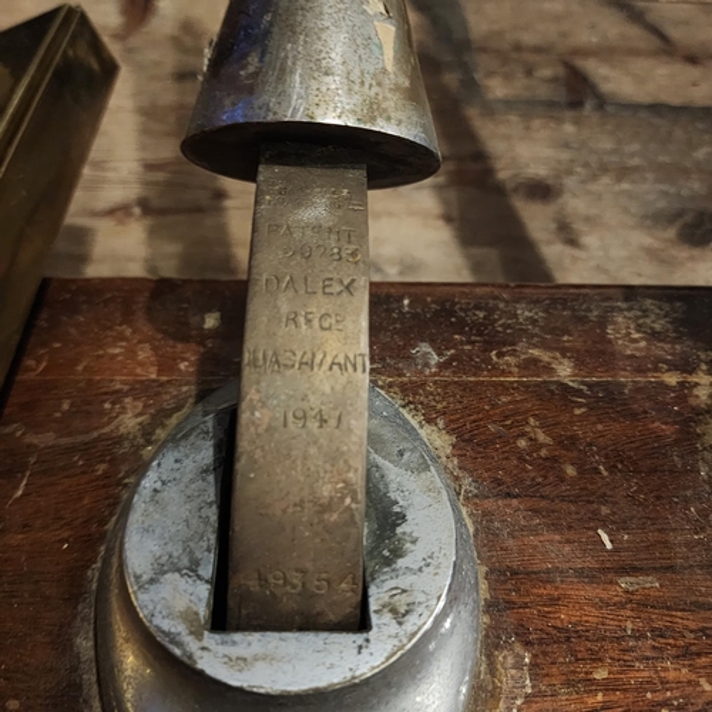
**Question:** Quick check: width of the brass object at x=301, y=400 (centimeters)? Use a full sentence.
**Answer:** To fit around the brass object at x=301, y=400, the fingers should spread 2.5 centimetres.

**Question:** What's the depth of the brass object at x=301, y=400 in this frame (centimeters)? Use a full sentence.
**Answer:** In this image, the depth of the brass object at x=301, y=400 is roughly 22.5 centimetres.

